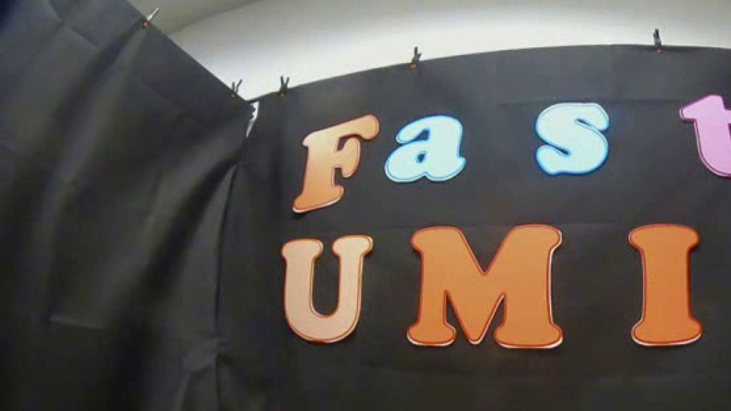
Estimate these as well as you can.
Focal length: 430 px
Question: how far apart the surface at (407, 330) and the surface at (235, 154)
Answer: 92.0 centimetres or so.

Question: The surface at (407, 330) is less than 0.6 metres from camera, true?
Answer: No

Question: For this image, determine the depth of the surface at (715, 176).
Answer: The camera is 73.5 centimetres from the surface at (715, 176).

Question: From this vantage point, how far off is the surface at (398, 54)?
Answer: Maybe 158.3 centimetres.

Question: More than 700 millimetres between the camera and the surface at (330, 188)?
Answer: Yes

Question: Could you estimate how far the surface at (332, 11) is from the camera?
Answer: 194.5 centimetres, roughly.

